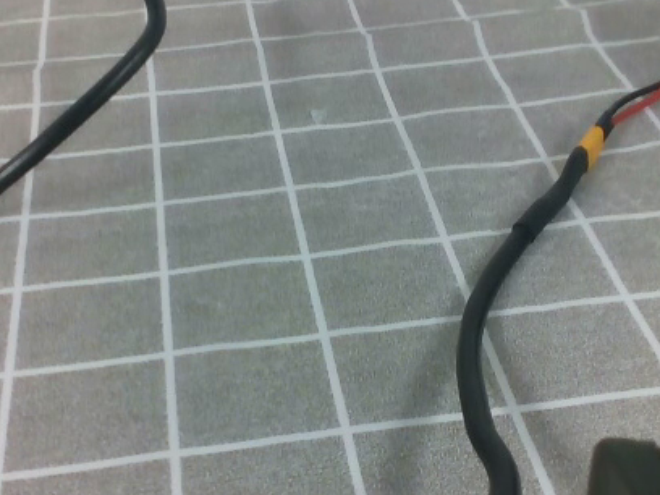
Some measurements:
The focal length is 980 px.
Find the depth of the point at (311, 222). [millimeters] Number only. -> 345
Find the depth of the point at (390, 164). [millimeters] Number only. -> 368
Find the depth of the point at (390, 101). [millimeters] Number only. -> 401
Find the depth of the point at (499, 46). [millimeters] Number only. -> 428
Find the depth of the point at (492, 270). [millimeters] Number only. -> 312
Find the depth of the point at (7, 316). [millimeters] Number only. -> 321
